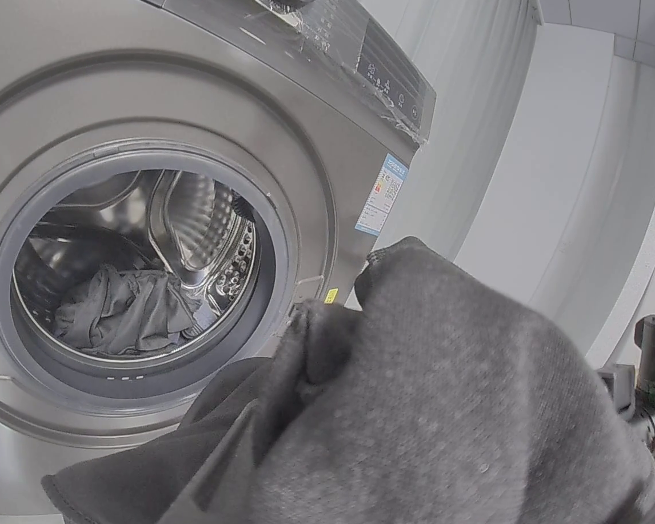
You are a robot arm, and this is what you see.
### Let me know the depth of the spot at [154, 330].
The spot at [154, 330] sits about 15.0 inches away.

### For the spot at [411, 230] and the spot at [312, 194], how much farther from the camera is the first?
Just about 53.0 inches.

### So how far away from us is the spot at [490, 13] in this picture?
Estimated at 52.1 inches.

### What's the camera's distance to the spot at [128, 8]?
5.1 inches.

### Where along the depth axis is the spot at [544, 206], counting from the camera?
Roughly 81.1 inches.

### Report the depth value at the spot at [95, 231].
Maybe 16.2 inches.

